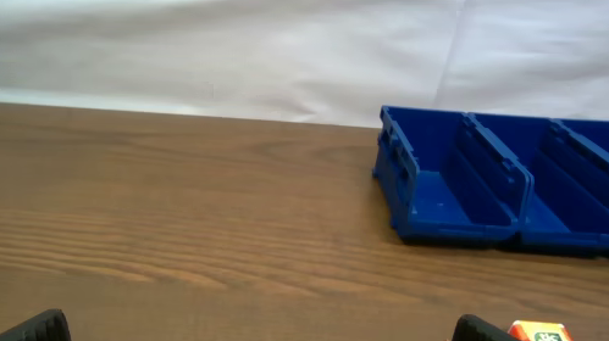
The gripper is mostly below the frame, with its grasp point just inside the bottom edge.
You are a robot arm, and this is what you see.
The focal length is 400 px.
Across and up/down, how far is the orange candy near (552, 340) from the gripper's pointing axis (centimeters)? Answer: right: 20.9 cm, down: 15.0 cm
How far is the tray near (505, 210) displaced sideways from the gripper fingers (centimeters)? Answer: right: 21.2 cm
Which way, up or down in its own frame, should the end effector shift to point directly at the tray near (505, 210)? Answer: down
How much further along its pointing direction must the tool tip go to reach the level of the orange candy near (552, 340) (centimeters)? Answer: 15.0 cm
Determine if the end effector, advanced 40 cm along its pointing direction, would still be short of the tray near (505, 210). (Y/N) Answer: N
